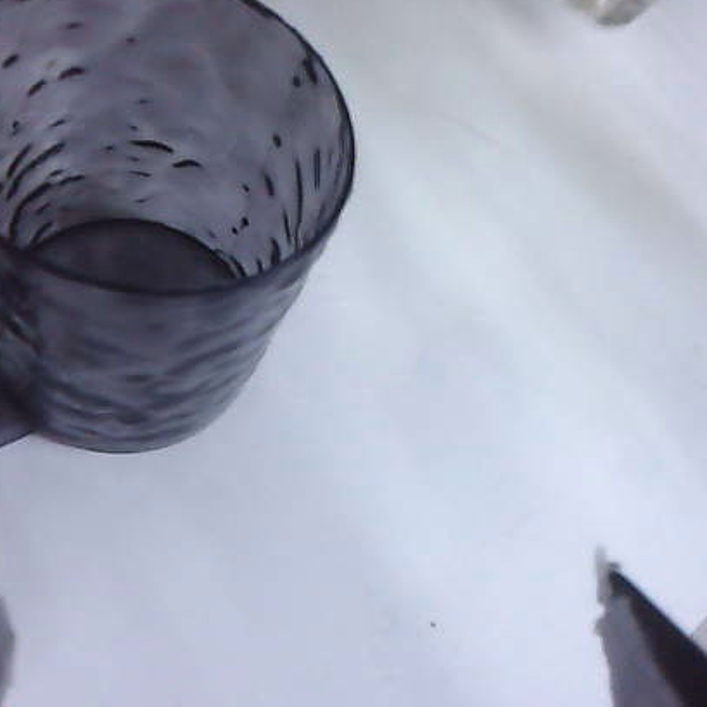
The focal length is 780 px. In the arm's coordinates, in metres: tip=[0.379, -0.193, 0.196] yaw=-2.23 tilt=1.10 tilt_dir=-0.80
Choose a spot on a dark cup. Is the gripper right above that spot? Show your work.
Dark cup: pixel (140, 140)
Going straight down, the gripper lands at: (197, 706)
Offset right in the picture ≈ -0.038 m
Offset up in the picture ≈ 0.130 m
Picture right, in the arm's axes = (cos(yaw), sin(yaw)) = (cos(-2.23), sin(-2.23)) = (-0.612, -0.790)
Picture up, in the arm's axes = (-sin(yaw), cos(yaw)) = (0.790, -0.612)
Move = offset right × picture right + offset up × picture up = -0.038 × (-0.612, -0.790) + 0.130 × (0.790, -0.612) = (0.126, -0.050) m
New position = tip + move = (0.379, -0.193) + (0.126, -0.050) = (0.505, -0.243) m
Length of the move = √(0.126² + (-0.050)²) = 0.136 m
Lined up (within 0.02 m)? 0.136 ≥ 0.02, so no
